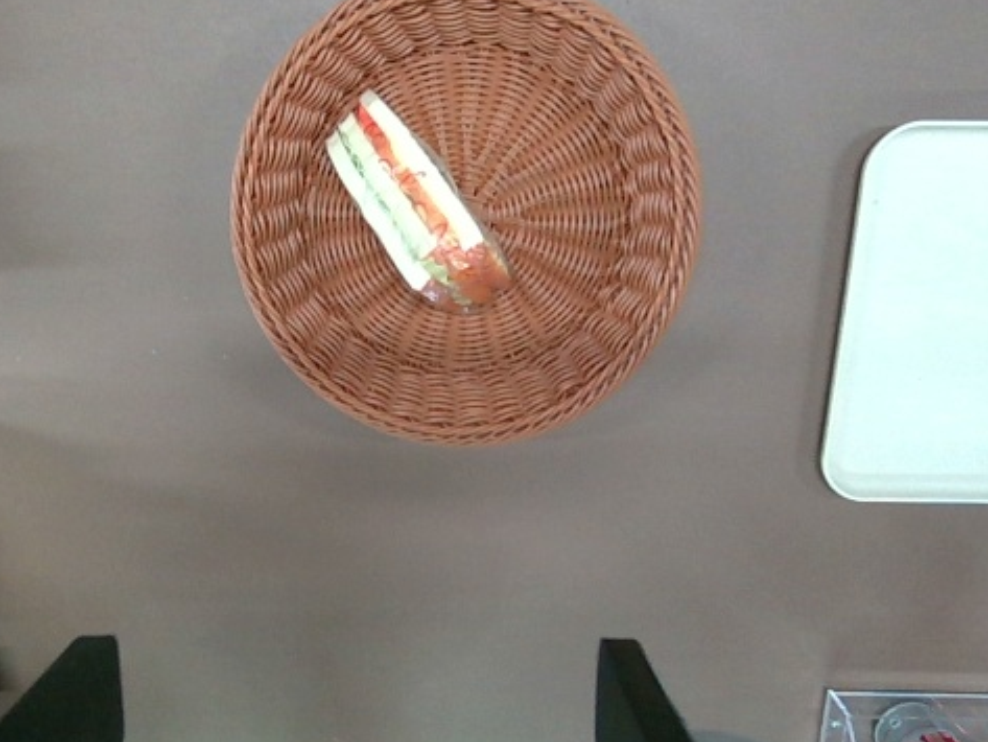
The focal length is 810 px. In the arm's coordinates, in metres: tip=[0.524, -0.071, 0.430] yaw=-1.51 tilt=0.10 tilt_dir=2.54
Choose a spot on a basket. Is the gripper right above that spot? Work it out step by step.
Basket: at (587, 337)
Going straight down, the gripper lands at: (440, 322)
Error right in the image: about 0.102 m
Error up in the image: about -0.009 m
Image right, in the arm's axes = (cos(yaw), sin(yaw)) = (cos(-1.51), sin(-1.51)) = (0.061, -0.998)
Image up, in the arm's axes = (-sin(yaw), cos(yaw)) = (0.998, 0.061)
Move = error right * image right + error up * image up = 0.102 * (0.061, -0.998) + (-0.009) * (0.998, 0.061) = (-0.003, -0.102) m
New position = tip + move = (0.524, -0.071) + (-0.003, -0.102) = (0.521, -0.173) m
Distance to move = sqrt((-0.003)^2 + (-0.102)^2) = 0.102 m
Lined up (within 0.02 m)? 0.102 >= 0.02, so no
